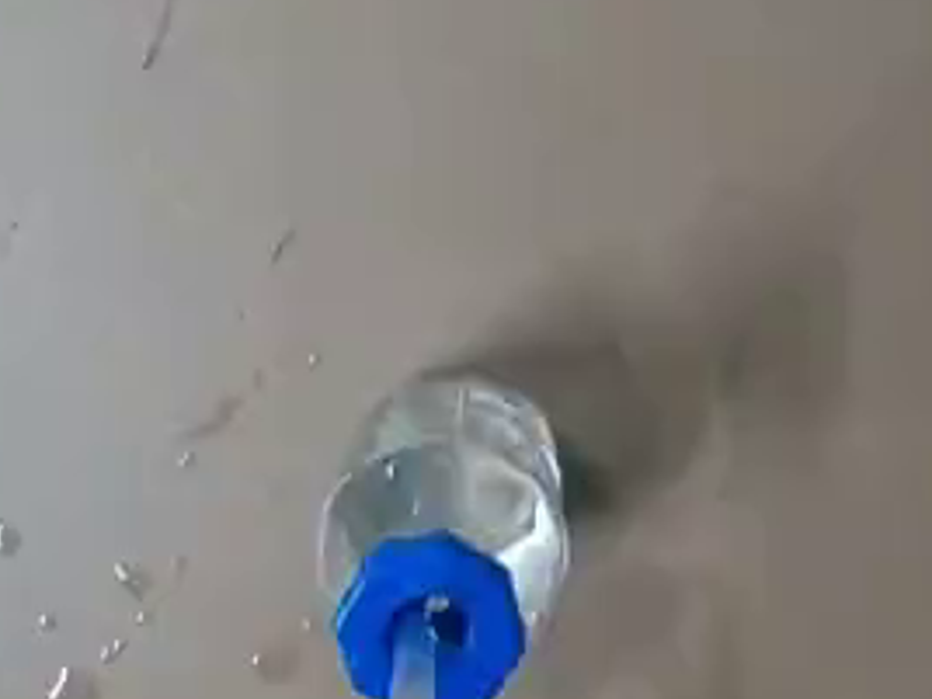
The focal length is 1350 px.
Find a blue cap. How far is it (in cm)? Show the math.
Pixel: (432, 585)
Edges: (335, 624), (523, 624)
Apparent span = 523 − 335 = 188 px
Actual span ≈ 3.5 cm
Depth = focal length × actual span / apparent span = 1350 × 3.5 / 188 = 25.1 cm
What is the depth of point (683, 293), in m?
0.338
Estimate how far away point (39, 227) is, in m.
0.335
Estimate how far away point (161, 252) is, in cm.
33.6
